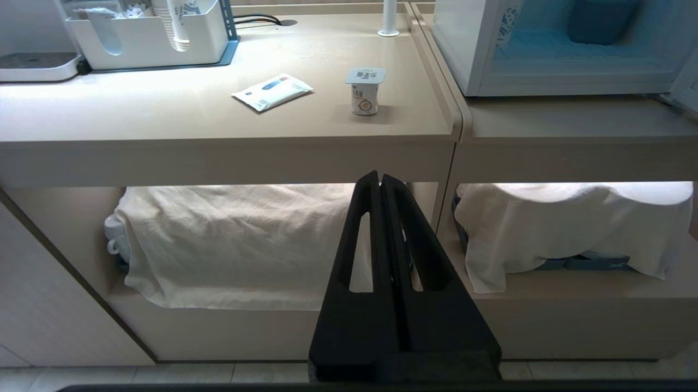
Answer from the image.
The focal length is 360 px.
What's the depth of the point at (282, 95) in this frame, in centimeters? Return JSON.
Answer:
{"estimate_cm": 64.3}
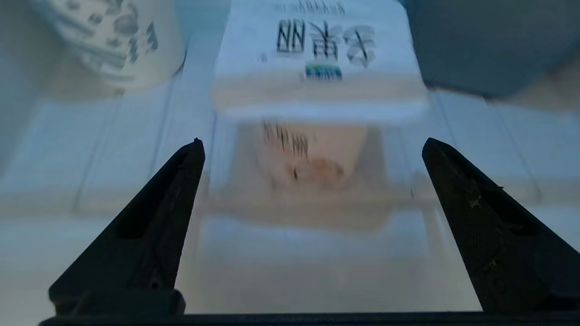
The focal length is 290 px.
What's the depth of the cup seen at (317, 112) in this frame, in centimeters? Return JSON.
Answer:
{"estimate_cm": 9.2}
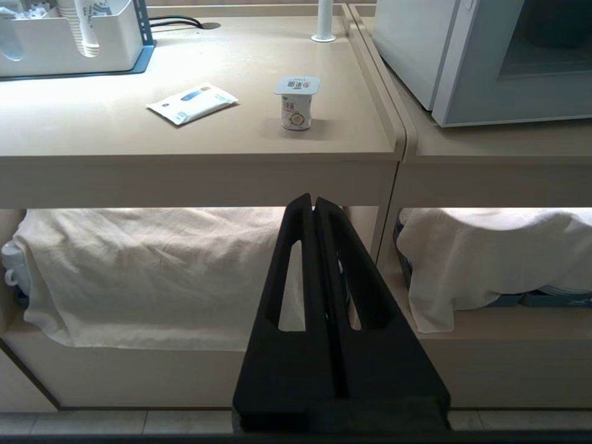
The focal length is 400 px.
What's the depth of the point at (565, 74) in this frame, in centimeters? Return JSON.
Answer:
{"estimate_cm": 58.1}
